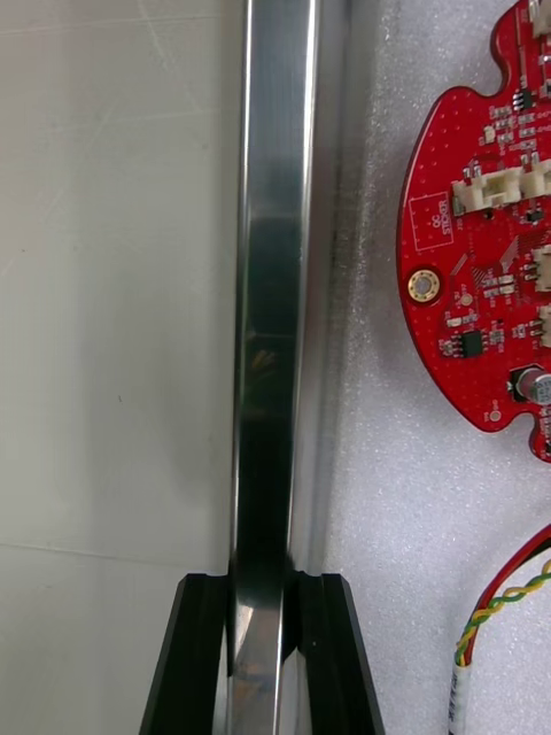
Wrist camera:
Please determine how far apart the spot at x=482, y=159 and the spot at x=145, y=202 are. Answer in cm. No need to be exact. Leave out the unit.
7
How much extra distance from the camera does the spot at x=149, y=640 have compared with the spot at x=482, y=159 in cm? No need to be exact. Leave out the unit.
5
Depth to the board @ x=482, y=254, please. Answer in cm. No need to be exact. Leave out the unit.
9
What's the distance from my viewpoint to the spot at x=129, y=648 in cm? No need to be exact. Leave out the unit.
14
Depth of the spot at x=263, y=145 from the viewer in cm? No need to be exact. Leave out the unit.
8
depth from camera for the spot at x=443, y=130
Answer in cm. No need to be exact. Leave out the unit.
8
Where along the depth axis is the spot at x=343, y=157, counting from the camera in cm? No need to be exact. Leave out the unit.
10
